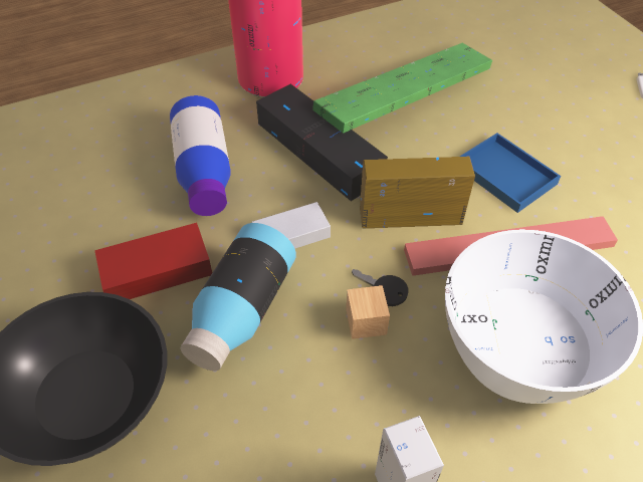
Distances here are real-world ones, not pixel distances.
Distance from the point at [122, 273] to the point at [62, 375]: 8.2 centimetres
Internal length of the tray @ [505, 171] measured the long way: 6.8 centimetres
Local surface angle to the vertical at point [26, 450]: 33°
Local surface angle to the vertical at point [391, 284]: 90°
